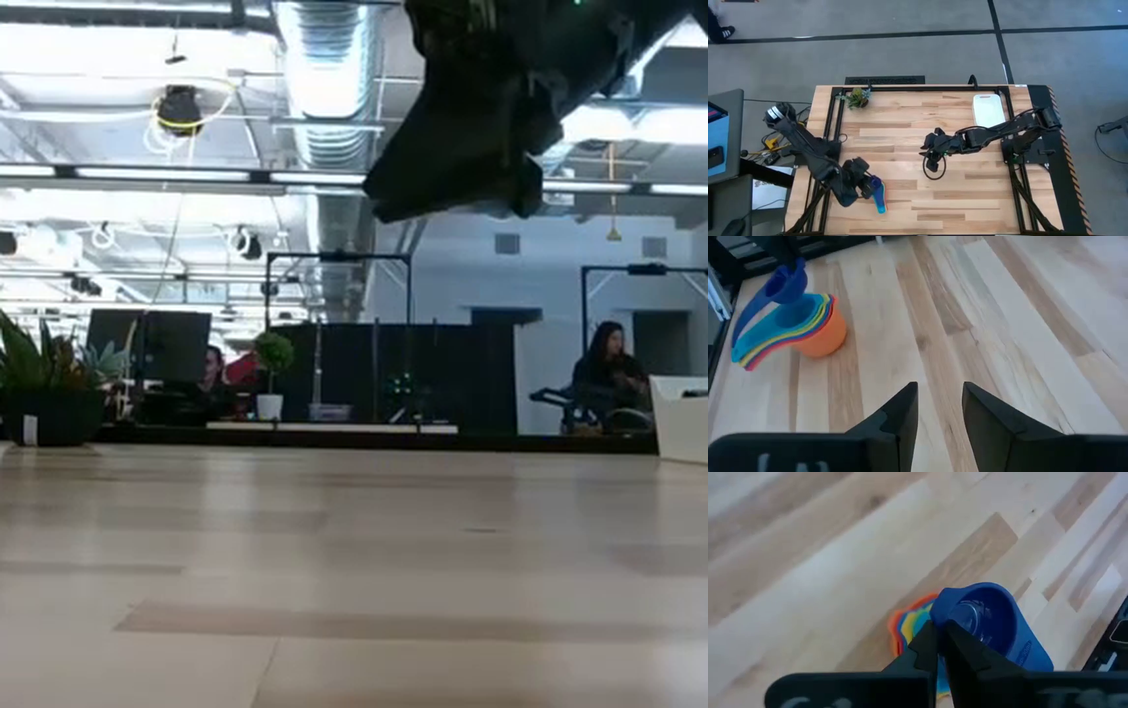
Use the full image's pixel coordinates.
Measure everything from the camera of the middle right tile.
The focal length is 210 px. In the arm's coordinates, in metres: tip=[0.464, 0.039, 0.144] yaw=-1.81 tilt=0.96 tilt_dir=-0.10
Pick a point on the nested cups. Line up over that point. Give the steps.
Nested cups: at (796, 327)
Going straight down, the gripper lands at: (957, 448)
Error right in the picture ~ -0.181 m
Error up in the picture ~ 0.128 m
Picture right, in the arm's axes = (cos(yaw), sin(yaw)) = (cos(-1.81), sin(-1.81)) = (-0.237, -0.972)
Picture up, in the arm's axes = (-sin(yaw), cos(yaw)) = (0.972, -0.237)
Move = error right * picture right + error up * picture up = -0.181 * (-0.237, -0.972) + 0.128 * (0.972, -0.237) = (0.167, 0.146) m
Goal = tip + move = (0.464, 0.039) + (0.167, 0.146) = (0.631, 0.185) m
Distance to move = sqrt(0.167**2 + 0.146**2) = 0.222 m
Lined up before the move (within 0.02 m)? 0.222 >= 0.02, so no
